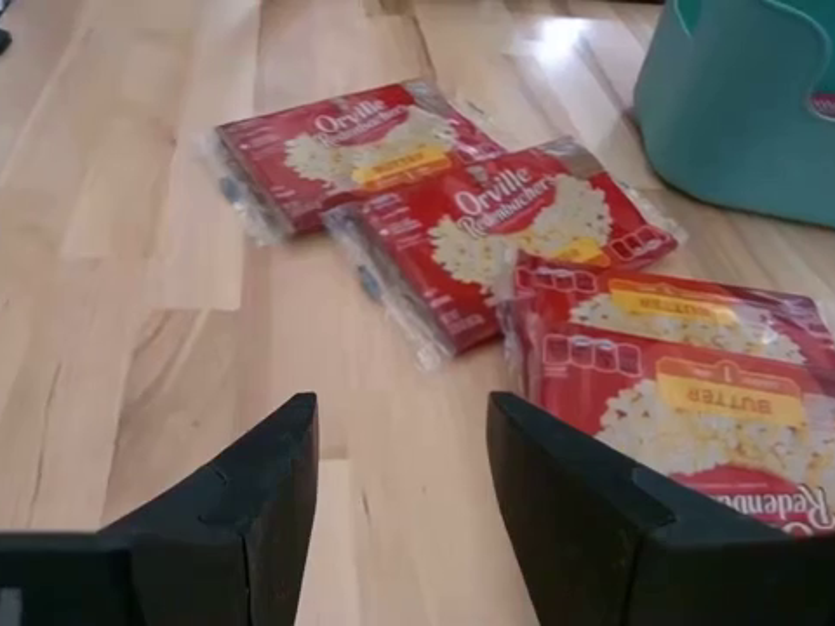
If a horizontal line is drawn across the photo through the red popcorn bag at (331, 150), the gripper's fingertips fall below it.
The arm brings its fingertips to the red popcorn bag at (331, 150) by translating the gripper 27 millimetres to the left, 29 millimetres up and 255 millimetres forward.
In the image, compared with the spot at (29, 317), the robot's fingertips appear lower.
